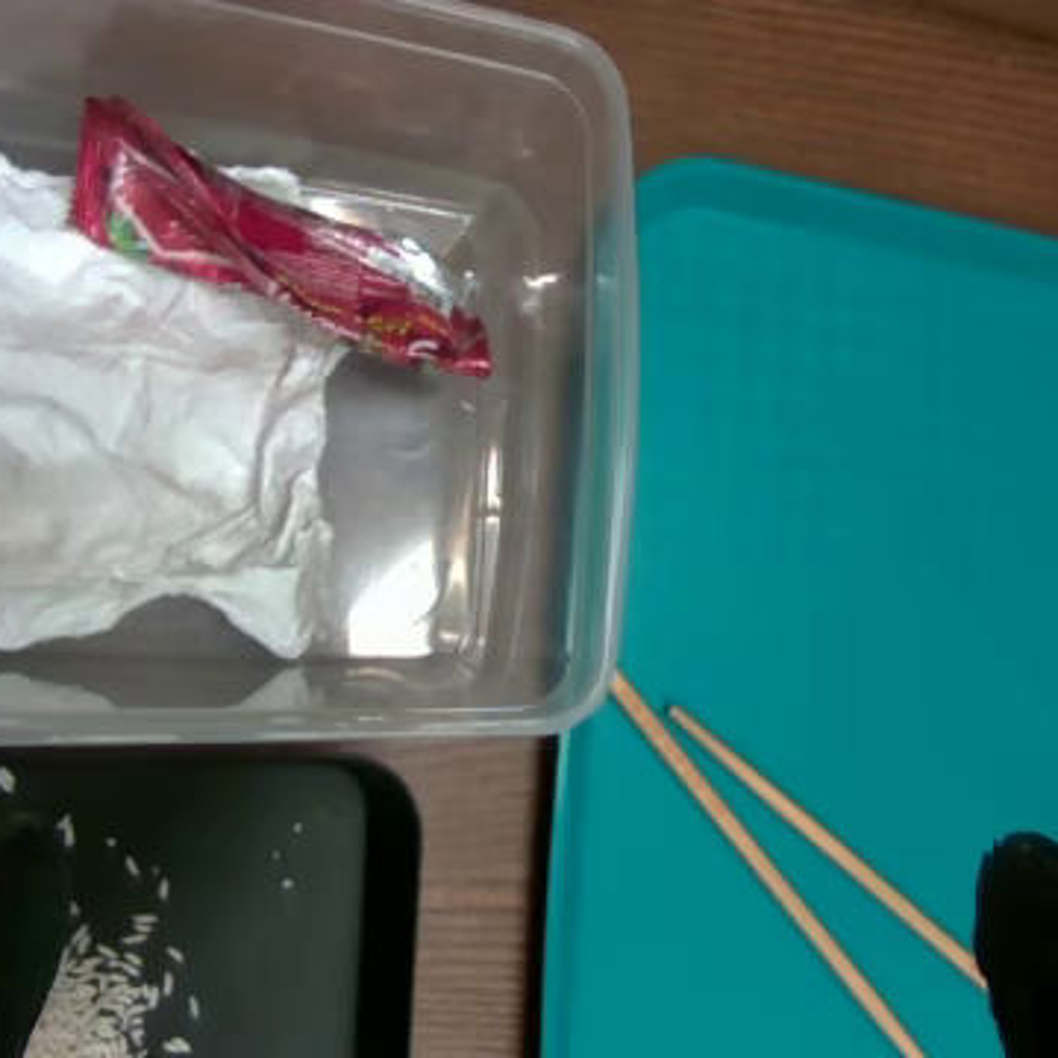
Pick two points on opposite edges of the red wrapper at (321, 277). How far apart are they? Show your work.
Physical size: about 13.2 cm
Edges: (81, 158), (489, 360)
Apparent size = sqrt((489 - 81)^2 + (360 - 158)^2) = 455 px
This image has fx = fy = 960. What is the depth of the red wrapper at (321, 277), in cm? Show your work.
Distance = focal length * physical size / apparent size = 960 * 13.2 / 455 = 27.9 cm
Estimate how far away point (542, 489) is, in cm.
34.3
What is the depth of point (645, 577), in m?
0.36
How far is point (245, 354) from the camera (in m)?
0.29
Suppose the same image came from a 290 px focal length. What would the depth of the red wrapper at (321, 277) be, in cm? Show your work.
Distance = focal length * physical size / apparent size = 290 * 13.2 / 455 = 8.4 cm
